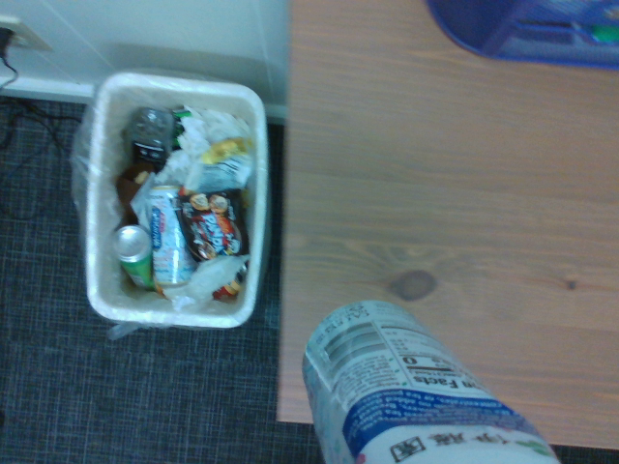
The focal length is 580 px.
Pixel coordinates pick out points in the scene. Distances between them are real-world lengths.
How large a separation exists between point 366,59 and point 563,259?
20.3cm

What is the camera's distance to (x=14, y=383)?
117.4 centimetres

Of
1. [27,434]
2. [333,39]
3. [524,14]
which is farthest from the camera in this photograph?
[27,434]

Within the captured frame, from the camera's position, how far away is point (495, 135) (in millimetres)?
424

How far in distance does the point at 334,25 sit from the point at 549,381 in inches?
11.83

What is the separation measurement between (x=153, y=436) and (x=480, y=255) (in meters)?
0.963

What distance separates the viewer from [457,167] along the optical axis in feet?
1.386

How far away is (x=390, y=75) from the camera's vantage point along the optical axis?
421 mm

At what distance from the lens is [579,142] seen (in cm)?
42.7

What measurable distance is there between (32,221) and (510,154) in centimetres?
103.1

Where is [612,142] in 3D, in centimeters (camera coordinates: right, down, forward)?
(22.0, -6.6, 42.8)

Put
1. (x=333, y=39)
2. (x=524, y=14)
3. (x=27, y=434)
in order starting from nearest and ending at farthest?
1. (x=524, y=14)
2. (x=333, y=39)
3. (x=27, y=434)

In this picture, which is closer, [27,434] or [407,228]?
[407,228]

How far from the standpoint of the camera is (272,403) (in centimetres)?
121.7

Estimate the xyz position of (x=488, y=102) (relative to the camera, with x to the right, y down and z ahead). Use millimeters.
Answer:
(129, -94, 424)

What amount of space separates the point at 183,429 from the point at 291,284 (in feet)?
2.913

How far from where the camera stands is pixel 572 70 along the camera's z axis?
428 millimetres

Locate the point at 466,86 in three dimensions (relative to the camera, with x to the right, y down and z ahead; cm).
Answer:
(11.3, -10.6, 42.3)

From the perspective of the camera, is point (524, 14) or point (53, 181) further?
point (53, 181)

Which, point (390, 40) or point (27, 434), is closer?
point (390, 40)

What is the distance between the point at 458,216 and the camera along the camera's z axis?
16.65 inches

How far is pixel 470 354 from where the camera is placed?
42.6 centimetres

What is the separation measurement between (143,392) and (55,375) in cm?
17.6
